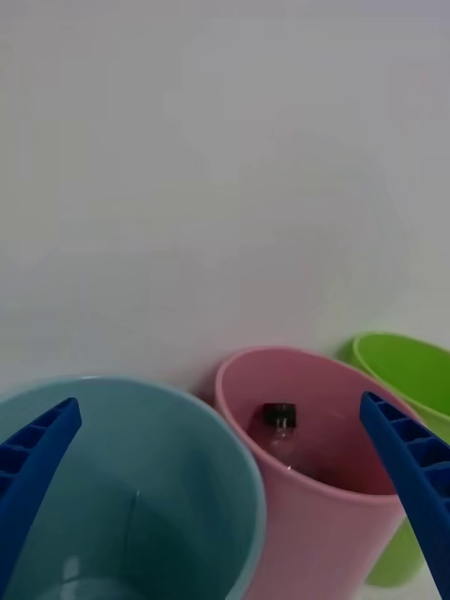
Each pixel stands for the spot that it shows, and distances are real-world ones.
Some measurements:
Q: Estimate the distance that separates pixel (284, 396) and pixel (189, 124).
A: about 24.8 cm
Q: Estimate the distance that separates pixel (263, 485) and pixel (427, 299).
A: about 36.0 cm
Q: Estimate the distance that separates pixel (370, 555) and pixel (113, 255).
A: about 25.6 cm
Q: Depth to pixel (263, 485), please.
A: about 21.7 cm
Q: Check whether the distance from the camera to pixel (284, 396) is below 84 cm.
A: yes
